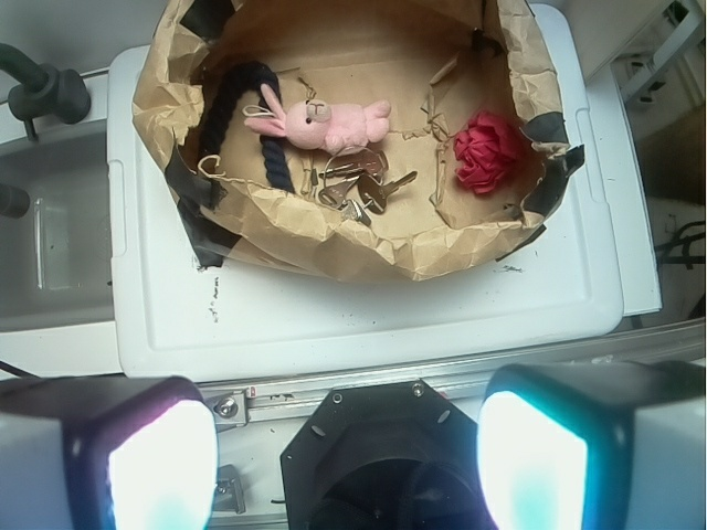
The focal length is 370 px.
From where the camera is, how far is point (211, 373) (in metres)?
0.285

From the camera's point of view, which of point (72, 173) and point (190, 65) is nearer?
point (190, 65)

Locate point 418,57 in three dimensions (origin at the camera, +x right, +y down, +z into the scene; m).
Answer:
(0.071, -0.183, 0.307)

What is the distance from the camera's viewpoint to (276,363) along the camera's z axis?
11.22 inches

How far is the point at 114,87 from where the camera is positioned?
1.008 ft

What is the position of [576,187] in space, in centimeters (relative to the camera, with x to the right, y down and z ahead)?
(20.0, -6.9, 29.3)

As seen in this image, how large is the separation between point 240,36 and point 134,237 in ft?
0.607

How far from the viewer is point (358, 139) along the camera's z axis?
280 mm

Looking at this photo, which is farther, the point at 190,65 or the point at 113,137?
the point at 113,137

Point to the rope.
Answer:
(224, 102)

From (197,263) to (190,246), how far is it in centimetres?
1.5

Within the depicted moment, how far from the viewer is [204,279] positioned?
0.292 metres

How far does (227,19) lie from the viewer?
23.1 cm

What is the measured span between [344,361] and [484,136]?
202 mm

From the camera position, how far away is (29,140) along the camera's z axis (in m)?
0.309

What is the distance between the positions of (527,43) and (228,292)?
26.4 centimetres

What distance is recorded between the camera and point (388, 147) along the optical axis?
303mm
